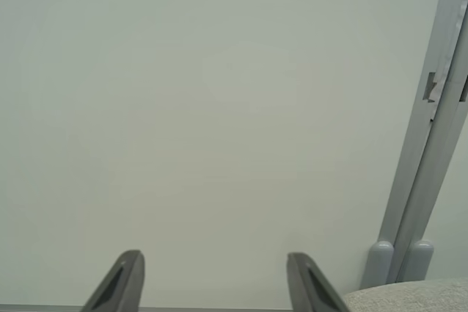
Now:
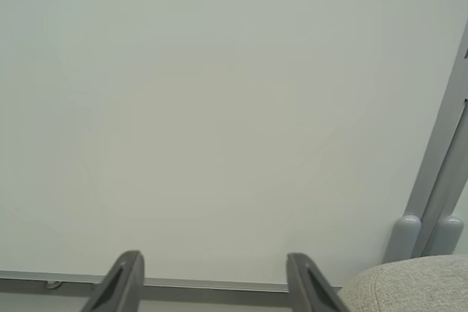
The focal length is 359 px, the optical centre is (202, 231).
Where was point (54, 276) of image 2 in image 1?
[44, 307]
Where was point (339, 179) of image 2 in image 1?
[316, 209]
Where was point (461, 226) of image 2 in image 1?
[431, 250]
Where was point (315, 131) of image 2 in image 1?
[290, 166]
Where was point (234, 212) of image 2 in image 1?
[218, 242]
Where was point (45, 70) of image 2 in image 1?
[37, 114]
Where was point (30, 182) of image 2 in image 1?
[22, 218]
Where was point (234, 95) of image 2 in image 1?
[215, 135]
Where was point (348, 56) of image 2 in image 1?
[317, 99]
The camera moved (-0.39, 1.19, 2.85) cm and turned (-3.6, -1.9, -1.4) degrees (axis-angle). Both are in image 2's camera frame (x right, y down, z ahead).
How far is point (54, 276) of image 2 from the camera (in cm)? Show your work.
Match in image 1: (44, 307)
Lens distortion: small
With the camera's turn undone = (44, 307) rotated by (3.6, 1.9, 1.4) degrees = (58, 279)
Shift in x = 58 - 54 = 4 px, too small to triangulate
Estimated depth ~ 69.7 cm
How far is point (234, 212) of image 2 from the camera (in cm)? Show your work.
Match in image 1: (218, 242)
Lens distortion: small
With the camera's turn undone = (218, 242) rotated by (3.6, 1.9, 1.4) degrees = (230, 220)
Shift in y = 220 - 212 = 8 px, too small to triangulate
Estimated depth ~ 58.4 cm
